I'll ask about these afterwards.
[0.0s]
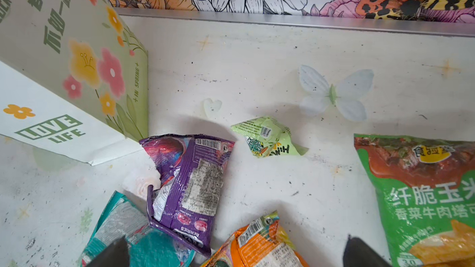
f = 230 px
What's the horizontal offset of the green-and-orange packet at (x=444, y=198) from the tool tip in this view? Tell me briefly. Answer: 19.3 cm right, approximately.
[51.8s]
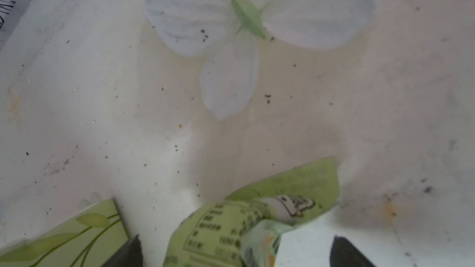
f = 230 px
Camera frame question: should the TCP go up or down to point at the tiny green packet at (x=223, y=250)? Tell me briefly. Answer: Up, in its own frame.
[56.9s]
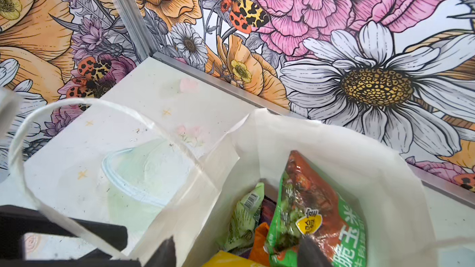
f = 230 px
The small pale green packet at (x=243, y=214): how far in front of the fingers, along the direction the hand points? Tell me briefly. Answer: 13.0 cm along the approach axis.
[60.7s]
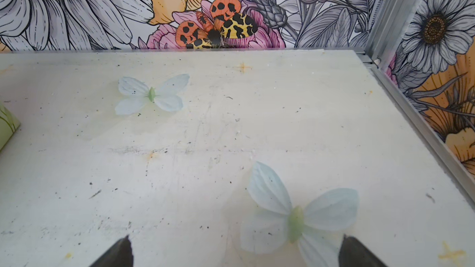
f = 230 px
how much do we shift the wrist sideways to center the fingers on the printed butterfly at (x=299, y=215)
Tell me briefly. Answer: Around 5.9 cm right.
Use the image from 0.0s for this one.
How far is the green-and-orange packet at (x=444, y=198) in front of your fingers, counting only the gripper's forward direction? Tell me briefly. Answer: I'd say 9.2 cm.
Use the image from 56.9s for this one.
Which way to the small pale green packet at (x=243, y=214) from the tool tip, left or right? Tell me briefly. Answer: The answer is right.
